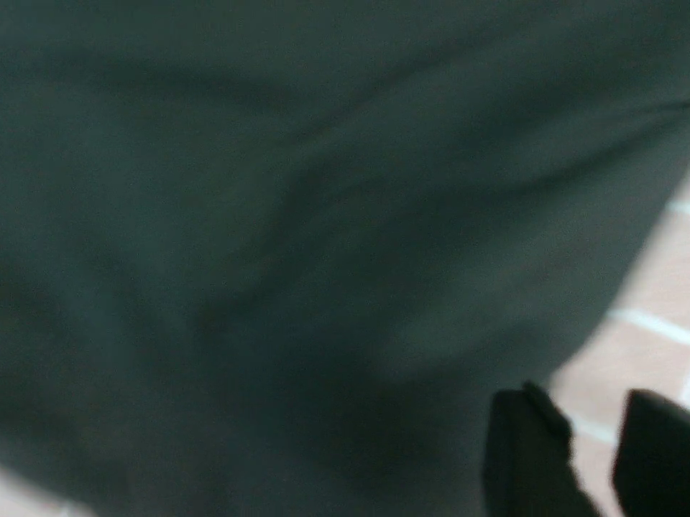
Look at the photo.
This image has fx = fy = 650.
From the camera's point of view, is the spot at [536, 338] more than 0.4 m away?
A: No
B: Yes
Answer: A: No
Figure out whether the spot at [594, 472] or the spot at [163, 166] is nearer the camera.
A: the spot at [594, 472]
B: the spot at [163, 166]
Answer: A: the spot at [594, 472]
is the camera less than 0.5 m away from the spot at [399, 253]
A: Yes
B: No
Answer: A: Yes
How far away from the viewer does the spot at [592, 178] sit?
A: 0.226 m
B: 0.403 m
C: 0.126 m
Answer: A: 0.226 m
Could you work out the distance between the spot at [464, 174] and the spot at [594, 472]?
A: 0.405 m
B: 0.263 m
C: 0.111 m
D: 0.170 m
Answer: C: 0.111 m
